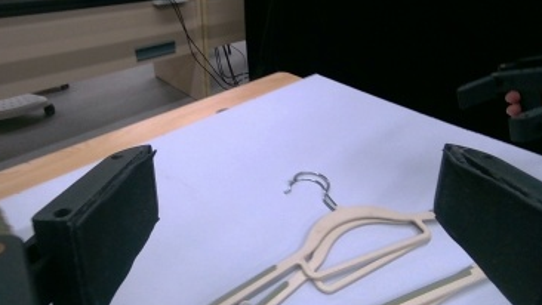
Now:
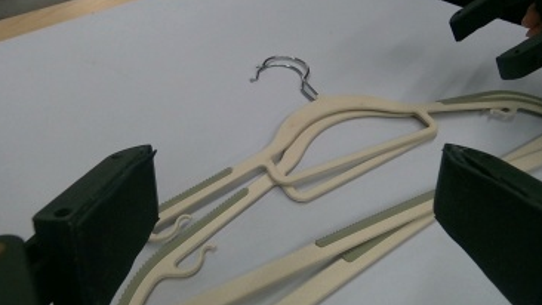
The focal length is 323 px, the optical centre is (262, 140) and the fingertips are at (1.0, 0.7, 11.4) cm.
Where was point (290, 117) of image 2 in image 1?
[316, 224]
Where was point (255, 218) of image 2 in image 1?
out of view
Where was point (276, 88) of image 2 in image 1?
[304, 198]
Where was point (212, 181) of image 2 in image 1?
[262, 275]
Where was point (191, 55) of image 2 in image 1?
[239, 170]
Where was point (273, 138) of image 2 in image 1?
[304, 241]
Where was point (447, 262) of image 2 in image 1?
out of view
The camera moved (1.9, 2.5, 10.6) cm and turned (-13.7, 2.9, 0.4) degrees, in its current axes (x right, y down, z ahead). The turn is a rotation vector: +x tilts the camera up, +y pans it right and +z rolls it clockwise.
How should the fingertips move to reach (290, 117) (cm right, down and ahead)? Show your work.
Match in image 1: (316, 224)
Lens distortion: small
With the camera's turn undone = (316, 224) rotated by (13.7, -2.9, -0.4) degrees = (298, 144)
Shift in y = 144 - 117 = 27 px
Pixels from centre = 144 - 140 = 4 px
Depth = (focal length × move down - pixels from centre × move ahead) / shift = (323 × 2.5 - 4 × 10.6) / 27 = (807.5 - 42.4) / 27 = 765.1 / 27 = 28.3 cm
Right of the camera = (x - centre x) × depth / focal length = (290 - 262) × 28.3 / 323 = 2.5 cm
Down from the camera = (y - centre y) × depth / focal length = (117 - 140) × 28.3 / 323 = -2.0 cm
Offset = (right, down, depth) - fingertips = (2.5, -2.0, 28.3) - (1.0, 0.7, 11.4) = (1.5, -2.7, 16.9) cm
Would the fingertips close on that exact spot? no
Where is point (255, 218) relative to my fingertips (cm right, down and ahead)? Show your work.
Match in image 1: out of view, so can't triangulate
Depth ≈ 21.2 cm
Right of the camera = (x - centre x) × depth / focal length = (255 - 262) × 21.2 / 323 = -0.5 cm
Down from the camera = (y - centre y) × depth / focal length = (218 - 140) × 21.2 / 323 = 5.1 cm
Offset = (right, down, depth) - fingertips = (-0.5, 5.1, 21.2) - (1.0, 0.7, 11.4) = (-1.5, 4.4, 9.8) cm
Would the fingertips close on that exact spot? no
